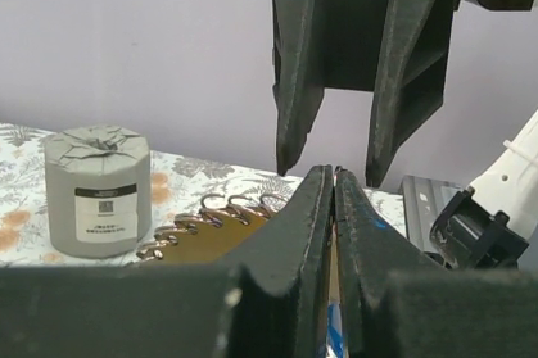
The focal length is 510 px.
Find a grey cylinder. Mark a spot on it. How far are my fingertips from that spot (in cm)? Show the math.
Where the fingertips would meet: at (333, 179), depth ≈ 14.9 cm
Grey cylinder: at (98, 166), depth ≈ 52.0 cm
Ahead = object depth − fingertip depth = 52.0 − 14.9 = 37.1 cm
Right of the fingertips ≈ -24.7 cm
Down from the fingertips ≈ 3.1 cm
Total distance = √(ahead² + right² + down²) = √(37.1² + (-24.7)² + 3.1²) = 44.7 cm
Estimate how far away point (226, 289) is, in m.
0.038
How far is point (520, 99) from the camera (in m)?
0.766
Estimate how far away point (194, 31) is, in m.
0.738
